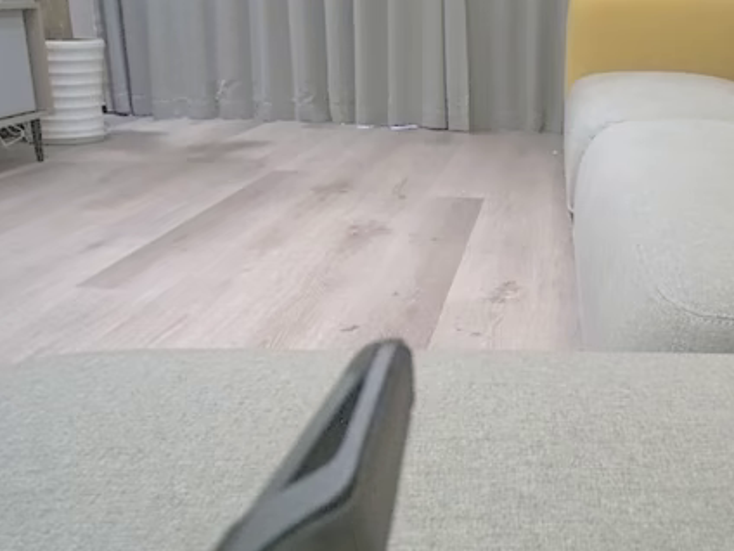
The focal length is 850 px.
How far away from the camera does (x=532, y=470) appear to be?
0.36 meters

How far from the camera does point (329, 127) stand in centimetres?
376.4

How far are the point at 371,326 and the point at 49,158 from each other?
191.3 centimetres

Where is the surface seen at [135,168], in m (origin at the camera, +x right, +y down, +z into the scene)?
(-0.707, -0.337, 2.949)

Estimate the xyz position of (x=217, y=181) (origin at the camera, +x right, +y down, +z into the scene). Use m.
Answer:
(-0.430, -0.283, 2.744)

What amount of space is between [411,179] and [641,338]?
80.67 inches

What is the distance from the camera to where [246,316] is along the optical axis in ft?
5.37

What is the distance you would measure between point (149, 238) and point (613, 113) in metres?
1.11

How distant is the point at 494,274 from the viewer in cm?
182.2

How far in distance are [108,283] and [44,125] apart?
1.64 metres

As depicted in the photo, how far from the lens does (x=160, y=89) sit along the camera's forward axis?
3.98 m

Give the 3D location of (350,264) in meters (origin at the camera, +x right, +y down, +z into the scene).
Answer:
(-0.027, -0.024, 1.928)

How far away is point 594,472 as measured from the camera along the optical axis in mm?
349

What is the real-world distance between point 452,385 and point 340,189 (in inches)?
87.75

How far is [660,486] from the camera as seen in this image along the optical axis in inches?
13.13

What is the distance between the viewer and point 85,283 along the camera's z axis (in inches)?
73.32

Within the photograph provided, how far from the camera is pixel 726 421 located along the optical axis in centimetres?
38.2

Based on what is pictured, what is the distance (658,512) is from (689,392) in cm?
11.4
